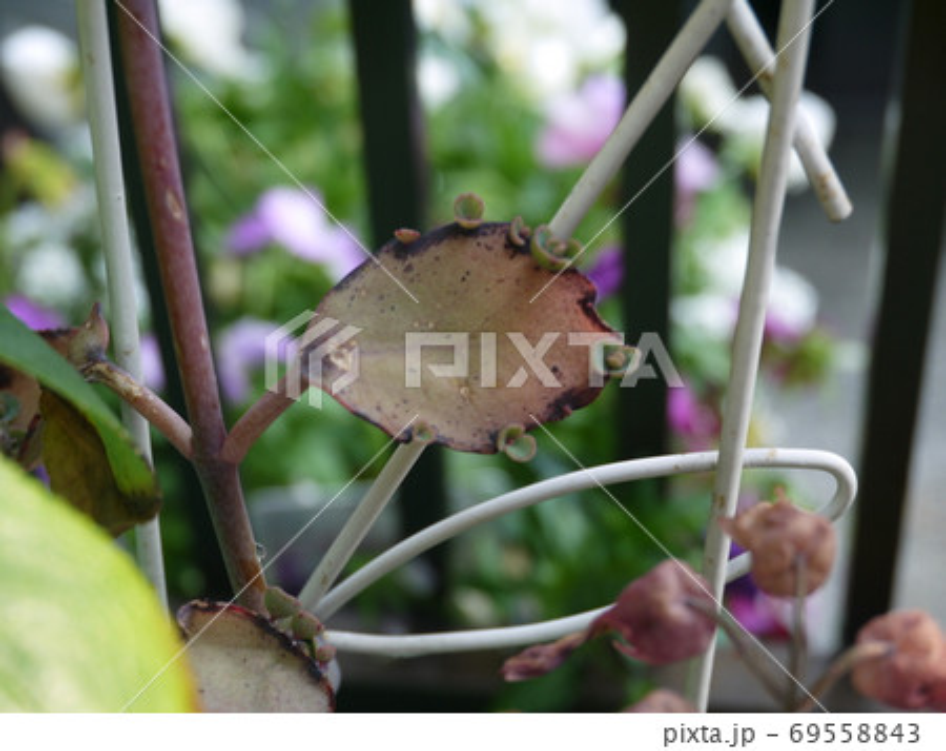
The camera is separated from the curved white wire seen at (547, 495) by 233 millimetres.
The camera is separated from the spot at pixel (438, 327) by 223 millimetres.
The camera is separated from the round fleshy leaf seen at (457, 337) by 224 millimetres.
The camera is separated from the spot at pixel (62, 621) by 188 millimetres.
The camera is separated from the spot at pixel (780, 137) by 215 millimetres.
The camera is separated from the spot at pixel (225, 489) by 237 millimetres.
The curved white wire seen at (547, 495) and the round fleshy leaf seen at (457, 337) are 27 millimetres apart.
